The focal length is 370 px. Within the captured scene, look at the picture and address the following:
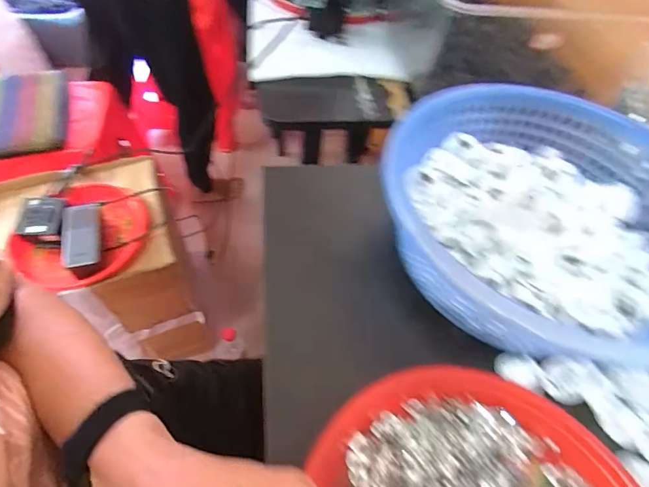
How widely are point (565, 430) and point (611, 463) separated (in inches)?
1.21

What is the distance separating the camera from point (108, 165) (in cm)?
76.5

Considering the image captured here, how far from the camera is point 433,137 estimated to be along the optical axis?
390mm

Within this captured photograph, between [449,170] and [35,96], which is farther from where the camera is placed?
[35,96]

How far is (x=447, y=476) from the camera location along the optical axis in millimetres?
265

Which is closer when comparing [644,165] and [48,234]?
[644,165]

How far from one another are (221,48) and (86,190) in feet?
2.169

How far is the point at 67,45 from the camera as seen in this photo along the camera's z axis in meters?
1.390

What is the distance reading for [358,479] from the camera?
0.259m

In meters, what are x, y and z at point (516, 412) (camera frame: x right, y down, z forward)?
(0.148, 0.131, 0.293)

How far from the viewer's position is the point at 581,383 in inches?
12.22

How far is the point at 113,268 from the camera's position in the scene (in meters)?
0.619

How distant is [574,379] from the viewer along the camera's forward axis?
312 millimetres

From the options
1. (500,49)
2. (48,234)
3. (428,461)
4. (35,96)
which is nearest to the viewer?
(428,461)

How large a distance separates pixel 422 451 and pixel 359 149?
15.79 inches

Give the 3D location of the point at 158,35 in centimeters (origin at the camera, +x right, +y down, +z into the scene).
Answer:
(-33.7, -42.2, 72.2)

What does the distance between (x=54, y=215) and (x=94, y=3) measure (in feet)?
1.512

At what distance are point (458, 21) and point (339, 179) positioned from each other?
28.0cm

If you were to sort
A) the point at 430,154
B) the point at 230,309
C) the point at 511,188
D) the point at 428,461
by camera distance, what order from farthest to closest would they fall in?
1. the point at 230,309
2. the point at 430,154
3. the point at 511,188
4. the point at 428,461

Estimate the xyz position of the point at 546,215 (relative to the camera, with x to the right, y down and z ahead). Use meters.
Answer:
(0.189, -0.024, 0.325)

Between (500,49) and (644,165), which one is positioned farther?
(500,49)

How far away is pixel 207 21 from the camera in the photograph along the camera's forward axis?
1.060 metres

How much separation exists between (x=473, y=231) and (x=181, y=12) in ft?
2.303
